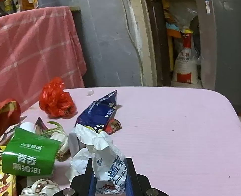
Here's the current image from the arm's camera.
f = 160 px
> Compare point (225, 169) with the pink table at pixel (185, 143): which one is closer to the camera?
Point (225, 169) is in front.
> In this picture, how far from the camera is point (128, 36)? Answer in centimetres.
Around 56.2 centimetres.
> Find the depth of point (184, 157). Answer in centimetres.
Roughly 15.0 centimetres.
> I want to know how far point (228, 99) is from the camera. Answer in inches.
The camera is 33.5 inches from point (228, 99).
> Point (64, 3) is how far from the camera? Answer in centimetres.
About 55.6 centimetres.
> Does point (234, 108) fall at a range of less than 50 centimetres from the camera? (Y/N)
N.
